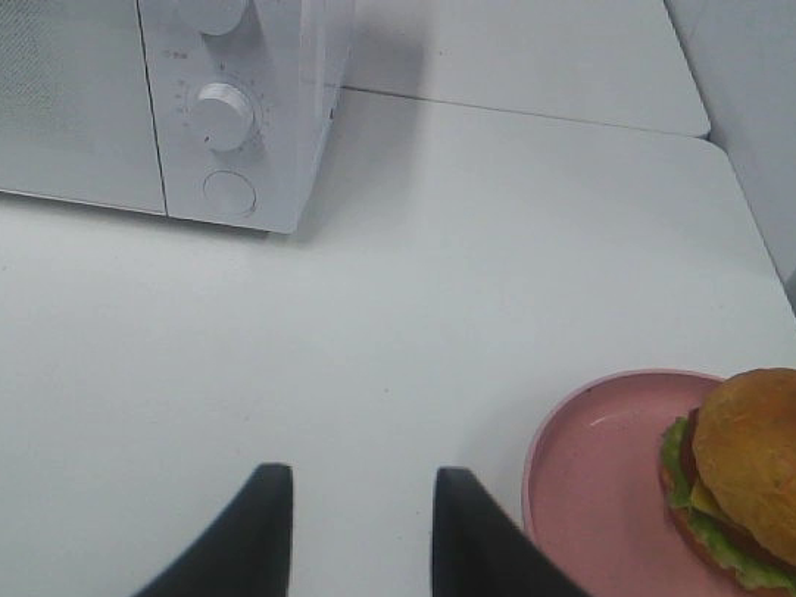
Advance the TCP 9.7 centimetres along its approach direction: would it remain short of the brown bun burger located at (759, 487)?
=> yes
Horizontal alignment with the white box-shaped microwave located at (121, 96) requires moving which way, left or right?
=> left
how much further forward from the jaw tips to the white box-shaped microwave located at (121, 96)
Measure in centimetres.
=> 37.0 centimetres
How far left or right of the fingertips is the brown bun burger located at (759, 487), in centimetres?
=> 17.3 centimetres right
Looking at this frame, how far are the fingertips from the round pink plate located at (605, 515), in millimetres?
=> 300 millimetres
